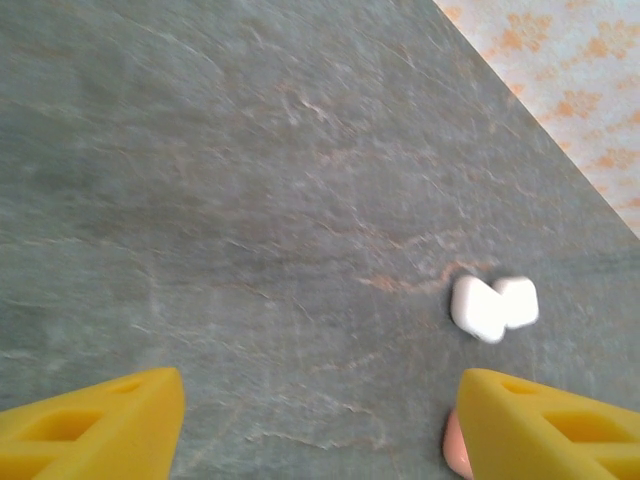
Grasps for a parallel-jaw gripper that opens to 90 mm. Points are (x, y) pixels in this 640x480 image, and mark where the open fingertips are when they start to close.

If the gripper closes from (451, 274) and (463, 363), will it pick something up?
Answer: No

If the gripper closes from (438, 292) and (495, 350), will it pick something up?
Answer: Yes

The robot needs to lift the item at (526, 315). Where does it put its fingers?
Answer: [[479, 274], [490, 356]]

